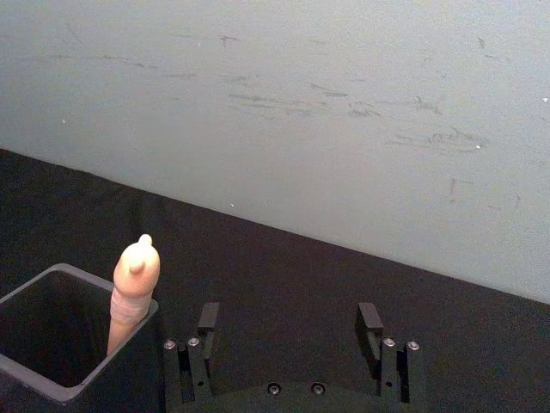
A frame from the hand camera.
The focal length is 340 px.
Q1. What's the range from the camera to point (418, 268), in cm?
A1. Approximately 41.0 cm.

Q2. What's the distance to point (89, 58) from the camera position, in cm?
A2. I'd say 44.5 cm.

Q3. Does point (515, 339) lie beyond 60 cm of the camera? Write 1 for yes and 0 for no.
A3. 0

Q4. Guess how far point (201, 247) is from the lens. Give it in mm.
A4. I'd say 399 mm.

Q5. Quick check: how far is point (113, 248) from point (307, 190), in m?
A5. I'd say 0.237 m.

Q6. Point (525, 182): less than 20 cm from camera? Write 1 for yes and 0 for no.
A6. 0

